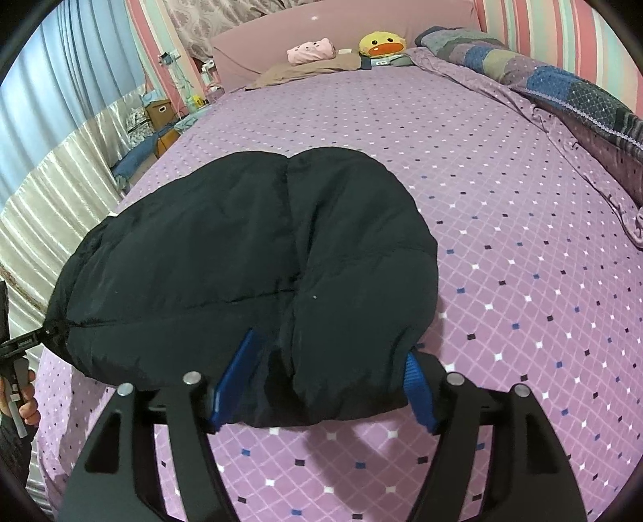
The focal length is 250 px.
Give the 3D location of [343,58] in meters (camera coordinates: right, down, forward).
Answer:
(0.157, -1.170, 1.072)

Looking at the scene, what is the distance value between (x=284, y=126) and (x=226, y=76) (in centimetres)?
138.0

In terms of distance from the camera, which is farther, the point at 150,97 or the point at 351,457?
the point at 150,97

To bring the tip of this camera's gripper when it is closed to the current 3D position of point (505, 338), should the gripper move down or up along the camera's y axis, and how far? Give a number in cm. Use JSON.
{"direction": "down", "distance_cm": 3.0}

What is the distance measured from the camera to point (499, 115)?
0.427 meters

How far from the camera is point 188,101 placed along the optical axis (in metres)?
1.556

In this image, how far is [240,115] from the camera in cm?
80.3

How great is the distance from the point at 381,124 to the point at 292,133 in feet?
0.687

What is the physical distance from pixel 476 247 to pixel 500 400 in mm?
214

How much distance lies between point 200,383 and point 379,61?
1529 millimetres

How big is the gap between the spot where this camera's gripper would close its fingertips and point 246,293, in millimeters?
53

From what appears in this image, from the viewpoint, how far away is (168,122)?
157.1 centimetres

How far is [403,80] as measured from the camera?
715 mm

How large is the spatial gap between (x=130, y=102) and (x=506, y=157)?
2.459 m

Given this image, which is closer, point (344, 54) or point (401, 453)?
point (401, 453)

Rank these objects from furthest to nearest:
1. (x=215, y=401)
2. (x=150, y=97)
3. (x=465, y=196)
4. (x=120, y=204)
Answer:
(x=150, y=97), (x=120, y=204), (x=465, y=196), (x=215, y=401)

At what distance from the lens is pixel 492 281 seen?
0.202 meters

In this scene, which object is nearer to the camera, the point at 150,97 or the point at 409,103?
the point at 409,103

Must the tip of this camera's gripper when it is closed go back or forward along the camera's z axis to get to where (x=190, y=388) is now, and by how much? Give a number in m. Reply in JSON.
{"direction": "back", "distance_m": 0.060}

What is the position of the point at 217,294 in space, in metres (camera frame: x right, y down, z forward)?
(-0.064, 0.020, 0.152)

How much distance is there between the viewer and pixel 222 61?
1.265 metres

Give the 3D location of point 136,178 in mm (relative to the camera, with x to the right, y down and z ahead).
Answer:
(-1258, -589, 1349)

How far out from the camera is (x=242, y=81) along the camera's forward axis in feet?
4.516

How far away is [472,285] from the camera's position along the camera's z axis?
20.6cm

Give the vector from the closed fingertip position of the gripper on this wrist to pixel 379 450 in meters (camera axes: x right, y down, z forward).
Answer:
(0.048, 0.108, 0.018)

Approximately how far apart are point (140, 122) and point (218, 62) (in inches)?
29.68

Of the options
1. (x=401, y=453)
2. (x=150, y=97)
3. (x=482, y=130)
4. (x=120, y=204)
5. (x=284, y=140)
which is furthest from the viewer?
(x=150, y=97)
